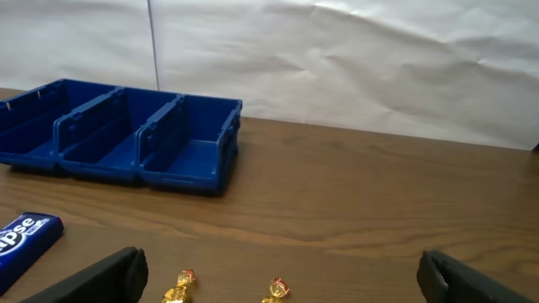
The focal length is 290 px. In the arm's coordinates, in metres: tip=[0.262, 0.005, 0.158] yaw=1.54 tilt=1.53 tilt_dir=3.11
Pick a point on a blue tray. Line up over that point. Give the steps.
Blue tray: pixel (110, 132)
Spot straight below the gripper: below the picture
Offset right in the picture ≈ -0.262 m
Offset up in the picture ≈ 0.330 m
Picture right, in the arm's axes = (cos(yaw), sin(yaw)) = (cos(1.54), sin(1.54)) = (0.031, 1.000)
Picture up, in the arm's axes = (-sin(yaw), cos(yaw)) = (-1.000, 0.031)
Move = offset right × picture right + offset up × picture up = -0.262 × (0.031, 1.000) + 0.330 × (-1.000, 0.031) = (-0.338, -0.252) m
New position = tip + move = (0.262, 0.005) + (-0.338, -0.252) = (-0.076, -0.247) m
Length of the move = √((-0.338)² + (-0.252)²) = 0.422 m
Already lined up (within 0.02 m)? 0.422 ≥ 0.02, so no
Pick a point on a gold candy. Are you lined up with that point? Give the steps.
Gold candy: pixel (176, 300)
Spot straight below the gripper: below the picture
Offset right in the picture ≈ -0.079 m
Offset up in the picture ≈ 0.079 m
Picture right, in the arm's axes = (cos(yaw), sin(yaw)) = (cos(1.54), sin(1.54)) = (0.031, 1.000)
Picture up, in the arm's axes = (-sin(yaw), cos(yaw)) = (-1.000, 0.031)
Move = offset right × picture right + offset up × picture up = -0.079 × (0.031, 1.000) + 0.079 × (-1.000, 0.031) = (-0.081, -0.077) m
New position = tip + move = (0.262, 0.005) + (-0.081, -0.077) = (0.181, -0.072) m
Length of the move = √((-0.081)² + (-0.077)²) = 0.112 m
Lined up (within 0.02 m)? 0.112 ≥ 0.02, so no
